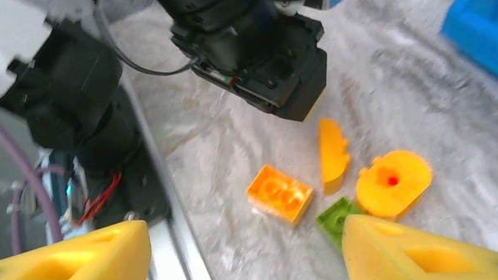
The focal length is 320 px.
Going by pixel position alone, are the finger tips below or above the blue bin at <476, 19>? below
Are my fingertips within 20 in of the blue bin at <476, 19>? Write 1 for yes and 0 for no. 1
